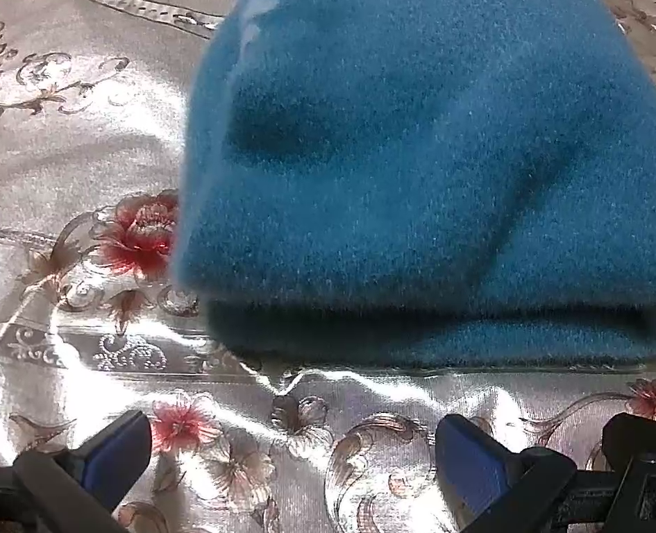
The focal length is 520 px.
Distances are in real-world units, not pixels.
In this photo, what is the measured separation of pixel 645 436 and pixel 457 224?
0.280 feet

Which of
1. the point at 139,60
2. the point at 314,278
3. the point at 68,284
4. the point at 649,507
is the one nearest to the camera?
the point at 649,507

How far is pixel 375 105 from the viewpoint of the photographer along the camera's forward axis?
0.18 metres

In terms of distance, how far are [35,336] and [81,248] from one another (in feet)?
0.15

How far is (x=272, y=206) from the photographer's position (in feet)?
0.50

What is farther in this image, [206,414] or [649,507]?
[206,414]

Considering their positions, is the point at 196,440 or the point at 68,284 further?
the point at 68,284

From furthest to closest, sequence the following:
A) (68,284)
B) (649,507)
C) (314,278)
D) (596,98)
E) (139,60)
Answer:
(139,60) > (68,284) > (596,98) > (314,278) > (649,507)

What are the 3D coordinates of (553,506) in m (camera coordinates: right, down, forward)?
(0.040, 0.041, 0.077)

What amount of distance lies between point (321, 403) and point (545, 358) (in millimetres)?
83

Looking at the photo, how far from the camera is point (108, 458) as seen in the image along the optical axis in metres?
0.11

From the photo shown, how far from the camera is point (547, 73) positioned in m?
0.17

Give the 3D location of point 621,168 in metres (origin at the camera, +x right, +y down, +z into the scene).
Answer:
(0.108, -0.037, 0.165)

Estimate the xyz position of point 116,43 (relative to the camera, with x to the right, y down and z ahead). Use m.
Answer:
(-0.129, -0.142, 0.285)

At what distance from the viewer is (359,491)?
0.527 feet

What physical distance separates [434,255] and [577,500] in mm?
86

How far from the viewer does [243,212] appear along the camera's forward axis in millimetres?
148

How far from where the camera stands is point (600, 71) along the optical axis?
0.558ft

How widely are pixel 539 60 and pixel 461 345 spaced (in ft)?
0.36

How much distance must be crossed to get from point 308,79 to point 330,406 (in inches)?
4.48

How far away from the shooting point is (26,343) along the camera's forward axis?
172 mm

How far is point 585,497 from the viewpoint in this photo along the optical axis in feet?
0.27

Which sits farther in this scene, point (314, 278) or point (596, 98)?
point (596, 98)
